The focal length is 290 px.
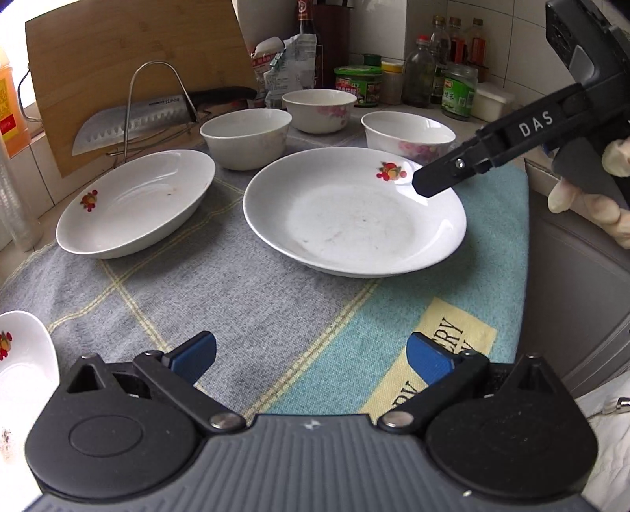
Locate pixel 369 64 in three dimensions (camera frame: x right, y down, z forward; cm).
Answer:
(13.0, -44.8, 53.4)

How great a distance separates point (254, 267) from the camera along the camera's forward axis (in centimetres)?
21.6

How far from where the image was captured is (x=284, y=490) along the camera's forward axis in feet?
0.131

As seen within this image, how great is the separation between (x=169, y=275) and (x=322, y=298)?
11.9 cm

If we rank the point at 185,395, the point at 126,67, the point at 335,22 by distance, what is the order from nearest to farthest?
the point at 185,395
the point at 126,67
the point at 335,22

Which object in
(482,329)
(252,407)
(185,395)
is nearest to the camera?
(185,395)

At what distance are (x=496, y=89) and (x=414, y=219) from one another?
2.160 ft

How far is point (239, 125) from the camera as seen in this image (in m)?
0.346

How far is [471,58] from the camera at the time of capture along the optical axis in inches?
23.54

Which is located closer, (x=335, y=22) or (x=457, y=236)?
(x=457, y=236)

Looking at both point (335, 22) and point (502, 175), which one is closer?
point (502, 175)

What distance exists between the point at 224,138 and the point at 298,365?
0.231 metres

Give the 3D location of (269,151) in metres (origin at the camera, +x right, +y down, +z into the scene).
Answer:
(-0.046, -0.125, 0.302)

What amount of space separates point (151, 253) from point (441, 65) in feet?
2.339

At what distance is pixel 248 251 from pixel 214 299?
0.051 m

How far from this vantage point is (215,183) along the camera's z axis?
12.04 inches

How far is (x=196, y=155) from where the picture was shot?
0.294 metres

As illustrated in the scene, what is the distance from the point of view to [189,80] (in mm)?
345

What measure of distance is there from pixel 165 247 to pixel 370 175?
21.0 centimetres

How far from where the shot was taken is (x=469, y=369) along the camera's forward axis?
0.258 ft

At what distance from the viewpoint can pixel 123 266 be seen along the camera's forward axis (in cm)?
21.6

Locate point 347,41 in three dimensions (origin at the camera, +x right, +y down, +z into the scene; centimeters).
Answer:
(8.4, -51.7, 53.1)

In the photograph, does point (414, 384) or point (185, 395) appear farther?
point (414, 384)
